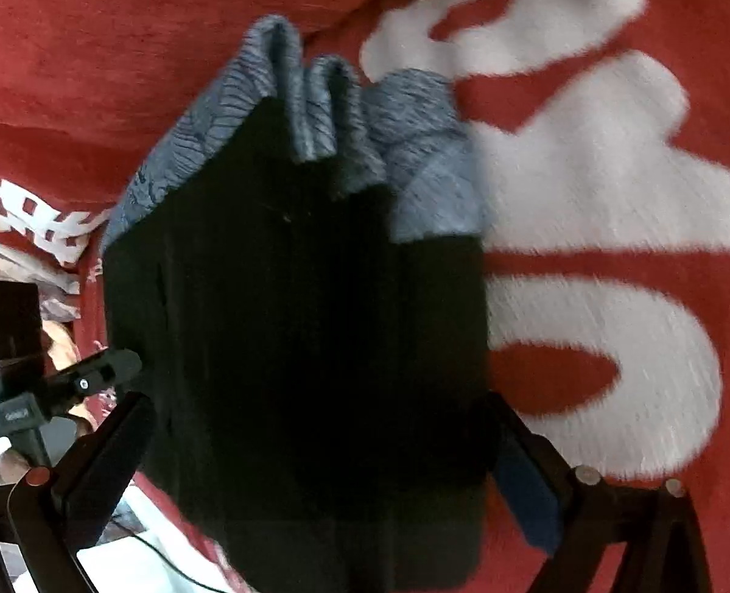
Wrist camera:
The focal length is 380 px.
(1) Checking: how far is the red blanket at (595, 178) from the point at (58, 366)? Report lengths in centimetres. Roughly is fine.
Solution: I'd say 113cm.
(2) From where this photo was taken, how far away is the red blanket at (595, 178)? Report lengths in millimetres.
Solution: Approximately 94mm.
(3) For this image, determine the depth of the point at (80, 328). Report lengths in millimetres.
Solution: 637mm, roughly.
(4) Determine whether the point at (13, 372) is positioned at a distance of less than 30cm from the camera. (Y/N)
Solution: Y
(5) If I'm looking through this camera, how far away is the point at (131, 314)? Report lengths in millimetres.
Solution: Its depth is about 207mm.
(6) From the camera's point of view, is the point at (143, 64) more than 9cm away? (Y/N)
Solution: Y
